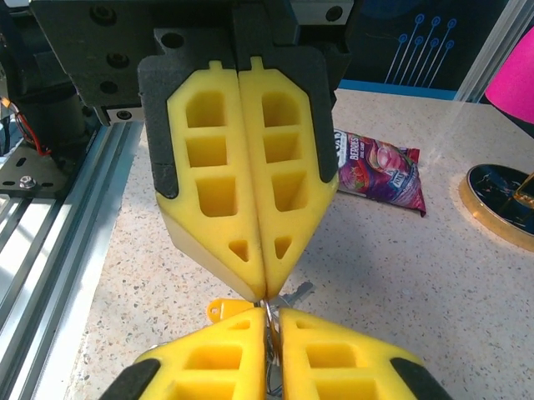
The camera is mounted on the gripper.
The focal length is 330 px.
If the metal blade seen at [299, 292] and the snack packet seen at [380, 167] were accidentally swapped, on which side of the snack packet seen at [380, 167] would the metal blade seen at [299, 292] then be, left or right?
right
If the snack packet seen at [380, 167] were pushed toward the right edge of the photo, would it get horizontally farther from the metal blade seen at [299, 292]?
yes
